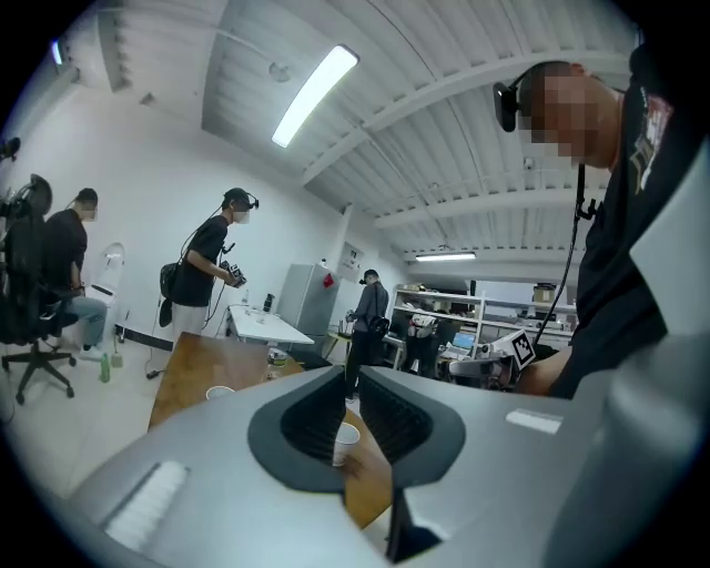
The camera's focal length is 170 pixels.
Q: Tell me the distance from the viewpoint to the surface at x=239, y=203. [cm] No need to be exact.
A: 88 centimeters.
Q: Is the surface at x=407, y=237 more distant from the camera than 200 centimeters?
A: Yes.
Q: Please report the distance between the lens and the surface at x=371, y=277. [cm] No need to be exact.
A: 208 centimeters.
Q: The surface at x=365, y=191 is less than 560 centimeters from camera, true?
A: Yes.
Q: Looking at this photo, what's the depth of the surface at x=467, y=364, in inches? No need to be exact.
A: 10 inches.
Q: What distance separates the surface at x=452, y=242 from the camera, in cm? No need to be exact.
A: 319 centimeters.
